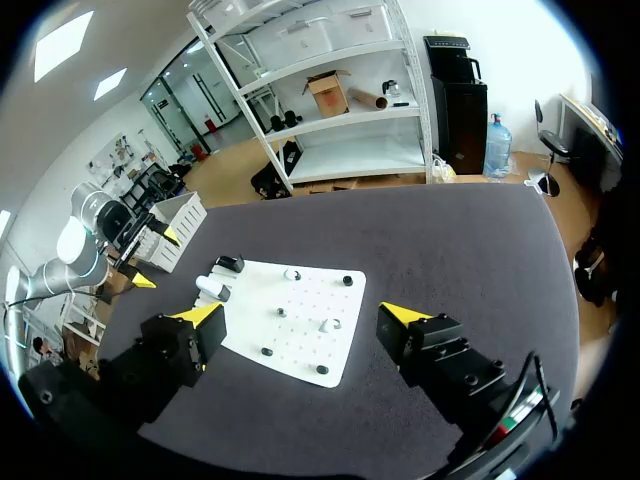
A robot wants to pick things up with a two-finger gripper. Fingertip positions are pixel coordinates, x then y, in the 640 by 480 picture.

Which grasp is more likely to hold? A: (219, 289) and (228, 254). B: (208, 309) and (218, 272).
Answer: B

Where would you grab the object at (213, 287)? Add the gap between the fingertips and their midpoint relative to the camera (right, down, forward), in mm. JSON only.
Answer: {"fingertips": [[211, 303], [223, 281]], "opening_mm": 46, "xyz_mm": [-160, 105, 343]}

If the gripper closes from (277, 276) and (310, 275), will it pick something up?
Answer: Yes

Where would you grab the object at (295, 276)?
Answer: [[287, 286], [299, 265]]

